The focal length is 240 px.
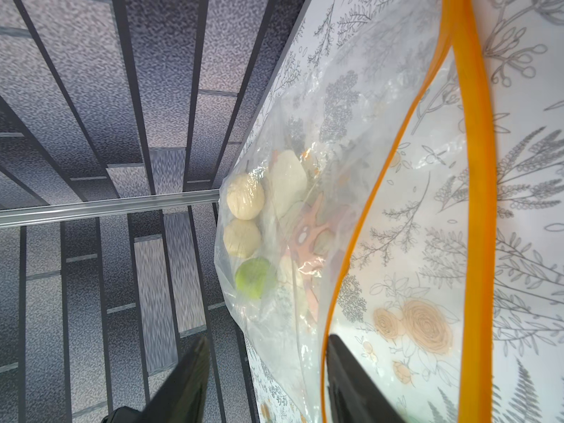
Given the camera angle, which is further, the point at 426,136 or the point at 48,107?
the point at 48,107

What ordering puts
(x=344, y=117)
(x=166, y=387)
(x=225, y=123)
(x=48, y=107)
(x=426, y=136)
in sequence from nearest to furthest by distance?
(x=166, y=387) → (x=426, y=136) → (x=344, y=117) → (x=48, y=107) → (x=225, y=123)

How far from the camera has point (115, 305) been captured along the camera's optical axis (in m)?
0.629

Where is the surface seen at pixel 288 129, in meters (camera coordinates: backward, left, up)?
(-0.350, -0.009, 0.112)

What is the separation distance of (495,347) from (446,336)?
0.030 m

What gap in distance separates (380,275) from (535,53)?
0.567 feet

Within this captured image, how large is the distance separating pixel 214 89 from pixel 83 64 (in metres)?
0.194

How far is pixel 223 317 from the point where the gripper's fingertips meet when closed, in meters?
0.723

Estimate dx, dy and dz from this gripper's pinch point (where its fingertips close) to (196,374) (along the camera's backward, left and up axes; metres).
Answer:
(0.019, 0.021, 0.001)

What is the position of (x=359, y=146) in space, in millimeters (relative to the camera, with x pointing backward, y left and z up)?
(-240, -75, 59)

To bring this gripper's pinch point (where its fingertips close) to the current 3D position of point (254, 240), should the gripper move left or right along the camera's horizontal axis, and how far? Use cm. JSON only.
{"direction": "left", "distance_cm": 4.2}

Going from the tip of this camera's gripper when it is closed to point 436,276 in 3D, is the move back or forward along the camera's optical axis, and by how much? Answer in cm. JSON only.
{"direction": "forward", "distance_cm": 9.6}

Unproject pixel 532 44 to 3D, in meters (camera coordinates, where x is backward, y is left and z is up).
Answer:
(-0.134, -0.129, 0.081)

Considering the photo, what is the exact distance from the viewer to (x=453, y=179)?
0.567 ft

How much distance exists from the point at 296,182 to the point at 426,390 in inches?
9.61

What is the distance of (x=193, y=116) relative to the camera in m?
0.474

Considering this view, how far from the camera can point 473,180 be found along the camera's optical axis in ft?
0.530

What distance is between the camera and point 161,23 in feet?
0.995

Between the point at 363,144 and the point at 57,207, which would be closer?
the point at 363,144

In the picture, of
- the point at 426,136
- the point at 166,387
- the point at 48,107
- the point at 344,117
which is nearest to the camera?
the point at 166,387

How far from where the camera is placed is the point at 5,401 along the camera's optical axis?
489 mm

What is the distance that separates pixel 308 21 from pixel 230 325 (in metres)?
0.743

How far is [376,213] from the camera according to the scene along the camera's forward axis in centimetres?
23.2

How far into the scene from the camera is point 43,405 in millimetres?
514

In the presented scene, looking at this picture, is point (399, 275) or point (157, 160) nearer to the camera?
point (399, 275)

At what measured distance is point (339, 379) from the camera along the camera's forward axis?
0.261ft

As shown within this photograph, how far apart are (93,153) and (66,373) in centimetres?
51.5
